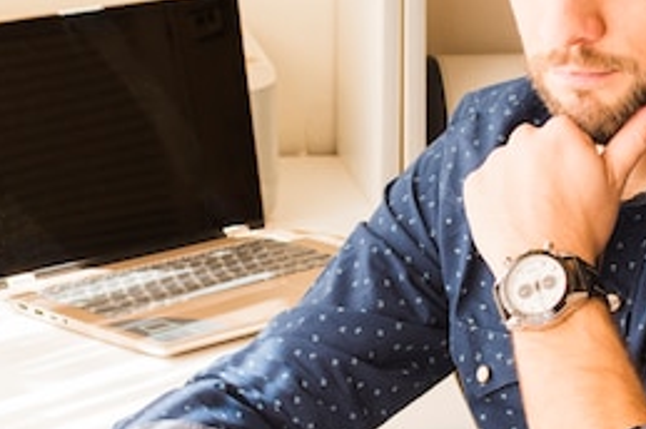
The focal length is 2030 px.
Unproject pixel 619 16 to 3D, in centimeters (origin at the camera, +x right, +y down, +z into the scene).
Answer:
(22, -15, 149)

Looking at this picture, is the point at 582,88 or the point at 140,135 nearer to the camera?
the point at 582,88

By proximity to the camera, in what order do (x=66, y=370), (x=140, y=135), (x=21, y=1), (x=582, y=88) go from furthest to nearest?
(x=21, y=1) > (x=140, y=135) > (x=66, y=370) > (x=582, y=88)

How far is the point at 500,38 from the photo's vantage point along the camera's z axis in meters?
2.99

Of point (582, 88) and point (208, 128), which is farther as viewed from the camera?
point (208, 128)

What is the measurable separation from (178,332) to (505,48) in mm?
1146

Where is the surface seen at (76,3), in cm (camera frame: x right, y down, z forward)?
(-34, -29, 281)

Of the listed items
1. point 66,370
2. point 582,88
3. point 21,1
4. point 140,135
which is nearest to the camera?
point 582,88

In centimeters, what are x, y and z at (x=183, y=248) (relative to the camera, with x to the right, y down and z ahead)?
(-16, 4, 229)

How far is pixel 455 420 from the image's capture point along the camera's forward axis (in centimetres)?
177

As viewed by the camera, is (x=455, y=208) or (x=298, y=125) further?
(x=298, y=125)

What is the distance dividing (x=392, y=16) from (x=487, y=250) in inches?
39.7

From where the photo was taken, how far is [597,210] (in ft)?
4.89

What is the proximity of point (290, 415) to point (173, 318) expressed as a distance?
0.47 meters

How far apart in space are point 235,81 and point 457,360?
0.76 metres

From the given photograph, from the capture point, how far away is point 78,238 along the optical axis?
7.24 feet

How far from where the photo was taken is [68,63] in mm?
2198

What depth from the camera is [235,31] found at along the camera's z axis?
2.34m

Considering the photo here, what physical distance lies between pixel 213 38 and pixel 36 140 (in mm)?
276

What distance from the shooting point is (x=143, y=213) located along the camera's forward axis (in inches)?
89.1

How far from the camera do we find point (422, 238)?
66.8 inches

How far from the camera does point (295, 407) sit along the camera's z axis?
5.25 feet

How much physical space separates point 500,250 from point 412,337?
0.70ft
